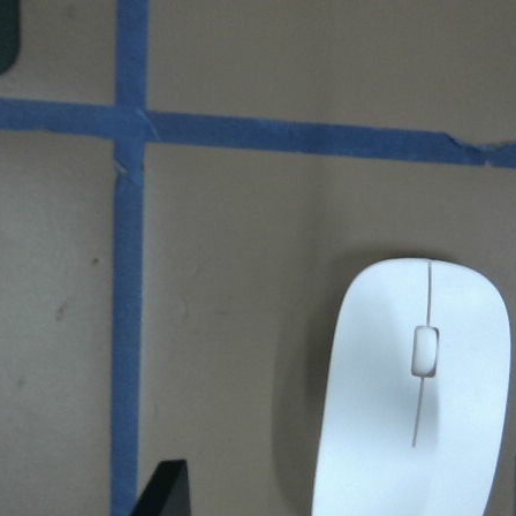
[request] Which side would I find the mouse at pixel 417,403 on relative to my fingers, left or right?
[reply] right
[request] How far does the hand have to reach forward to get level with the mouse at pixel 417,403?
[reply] roughly 16 millimetres
